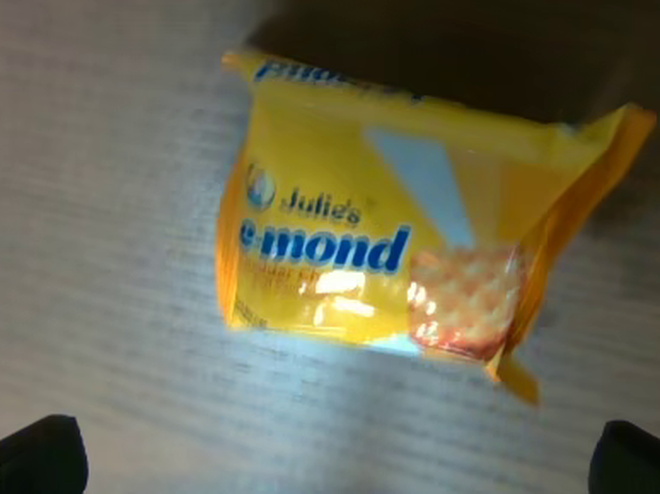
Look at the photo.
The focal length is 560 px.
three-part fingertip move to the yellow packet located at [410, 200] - right: 1.4cm, up: 3.8cm, forward: 2.0cm
